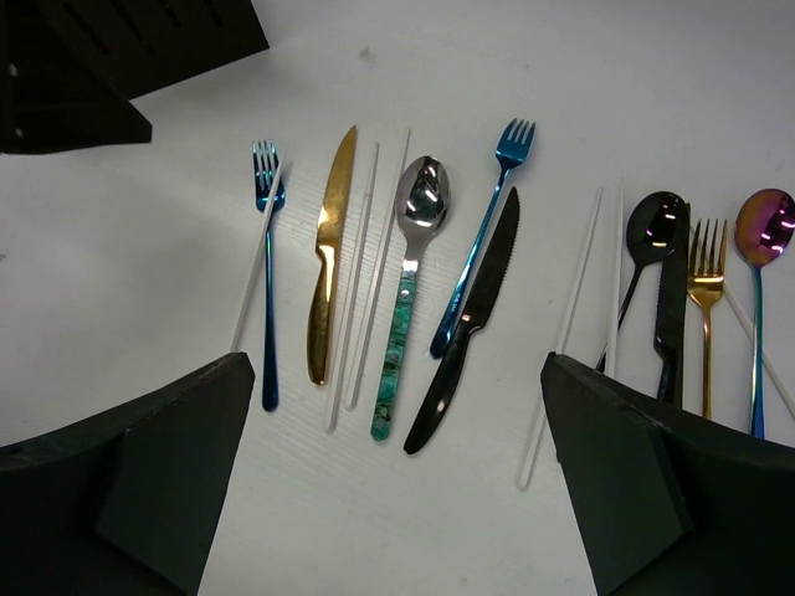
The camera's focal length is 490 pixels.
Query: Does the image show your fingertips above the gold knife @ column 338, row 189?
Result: No.
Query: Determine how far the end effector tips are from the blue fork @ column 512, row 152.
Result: Approximately 0.275 m.
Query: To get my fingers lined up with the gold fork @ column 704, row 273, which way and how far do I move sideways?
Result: Maybe 0.222 m right.
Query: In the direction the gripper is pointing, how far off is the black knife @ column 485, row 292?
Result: Estimated 0.154 m.
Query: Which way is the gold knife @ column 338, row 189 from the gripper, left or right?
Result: My answer: left.
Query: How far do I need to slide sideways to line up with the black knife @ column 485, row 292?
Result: Just about 0.066 m right.
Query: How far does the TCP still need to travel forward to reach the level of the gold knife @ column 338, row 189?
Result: Around 0.240 m to go.
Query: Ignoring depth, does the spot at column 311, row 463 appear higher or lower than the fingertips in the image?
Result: In the image, the spot at column 311, row 463 appears lower than the fingertips.
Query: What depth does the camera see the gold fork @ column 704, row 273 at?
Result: The camera is 0.347 m from the gold fork @ column 704, row 273.
